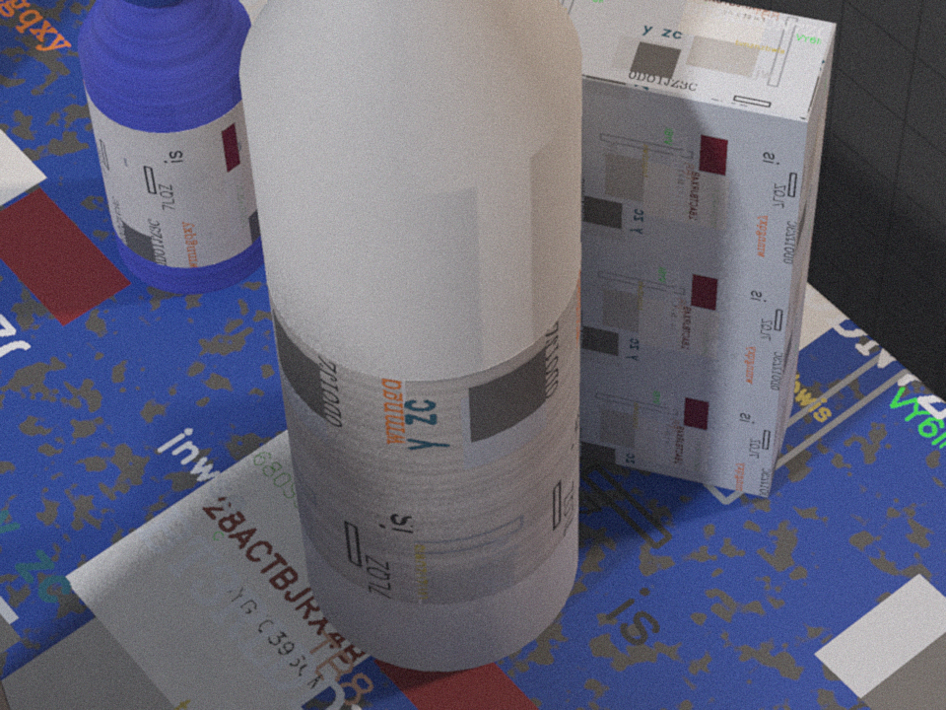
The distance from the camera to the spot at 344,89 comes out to 68.1 centimeters.
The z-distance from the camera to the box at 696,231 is 81.3 centimeters.
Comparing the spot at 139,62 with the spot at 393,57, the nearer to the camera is the spot at 393,57.
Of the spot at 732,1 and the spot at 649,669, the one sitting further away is the spot at 732,1.
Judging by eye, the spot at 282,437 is 93.1 centimeters from the camera.
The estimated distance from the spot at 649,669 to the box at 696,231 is 14.8 centimeters.
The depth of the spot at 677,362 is 86.6 centimeters.
